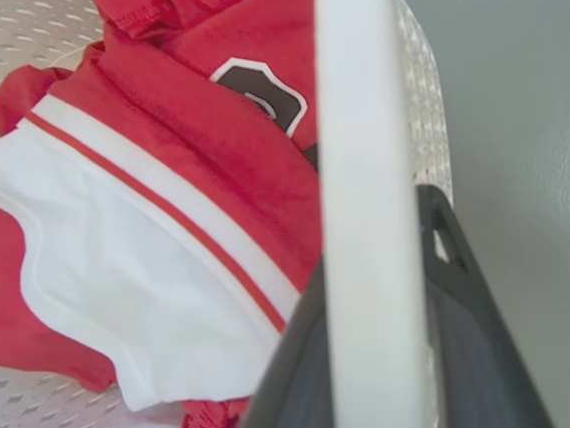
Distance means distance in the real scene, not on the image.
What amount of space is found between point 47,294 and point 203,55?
0.358ft

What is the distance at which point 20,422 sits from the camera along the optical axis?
247 mm

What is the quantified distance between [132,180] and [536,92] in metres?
0.146

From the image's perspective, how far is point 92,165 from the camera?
0.579 feet

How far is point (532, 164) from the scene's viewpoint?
171 mm

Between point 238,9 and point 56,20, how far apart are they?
98 mm

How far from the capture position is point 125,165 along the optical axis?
0.172 meters

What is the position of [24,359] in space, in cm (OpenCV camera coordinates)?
(-11.1, 6.2, 23.8)

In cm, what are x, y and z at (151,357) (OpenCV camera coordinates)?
(-4.5, 4.9, 18.6)

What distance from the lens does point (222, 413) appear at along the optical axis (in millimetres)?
178

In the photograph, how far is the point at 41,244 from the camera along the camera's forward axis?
199 mm

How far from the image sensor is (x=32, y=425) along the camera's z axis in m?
0.246

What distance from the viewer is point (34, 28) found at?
0.216 meters

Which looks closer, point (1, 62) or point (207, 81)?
point (207, 81)

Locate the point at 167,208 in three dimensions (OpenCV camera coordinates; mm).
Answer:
(-37, -2, 166)

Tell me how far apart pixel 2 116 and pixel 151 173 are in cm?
9.5

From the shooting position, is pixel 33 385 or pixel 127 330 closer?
pixel 127 330

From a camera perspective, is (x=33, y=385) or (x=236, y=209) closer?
(x=236, y=209)

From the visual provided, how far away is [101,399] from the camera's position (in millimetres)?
244

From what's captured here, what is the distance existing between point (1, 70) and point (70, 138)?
0.084 metres

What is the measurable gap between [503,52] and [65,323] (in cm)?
19.5
